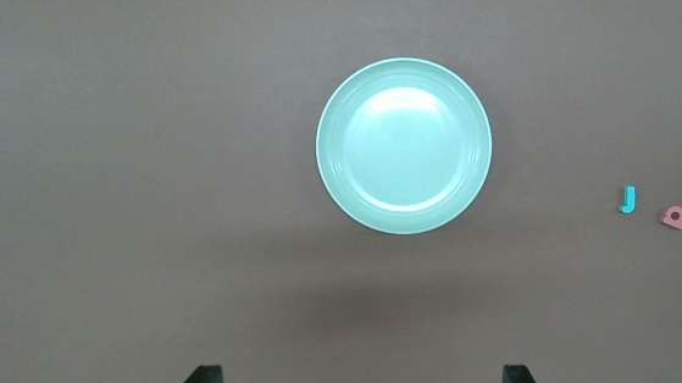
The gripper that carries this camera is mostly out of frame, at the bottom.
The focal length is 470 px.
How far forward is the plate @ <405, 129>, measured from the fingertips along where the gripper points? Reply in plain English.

39.6 cm.

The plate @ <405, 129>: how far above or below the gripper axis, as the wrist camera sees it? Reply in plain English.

About 10.6 cm up.

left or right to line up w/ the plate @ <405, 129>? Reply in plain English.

Right!

